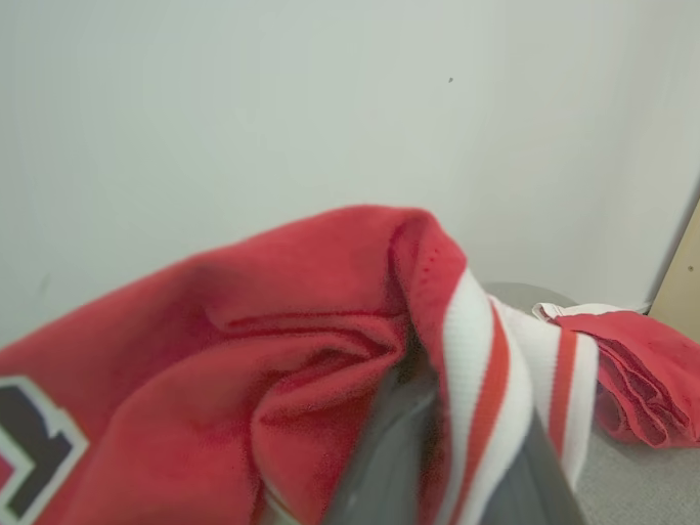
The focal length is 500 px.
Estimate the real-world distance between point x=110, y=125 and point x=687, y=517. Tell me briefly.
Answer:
Best guess: 51.5 cm.
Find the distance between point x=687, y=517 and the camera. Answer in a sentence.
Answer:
It's 27.2 cm away.
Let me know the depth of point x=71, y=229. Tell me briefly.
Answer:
44.8 cm, roughly.
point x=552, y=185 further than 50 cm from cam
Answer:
Yes.
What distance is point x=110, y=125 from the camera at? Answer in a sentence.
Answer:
I'd estimate 43.6 cm.
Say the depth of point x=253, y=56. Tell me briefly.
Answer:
Around 47.6 cm.
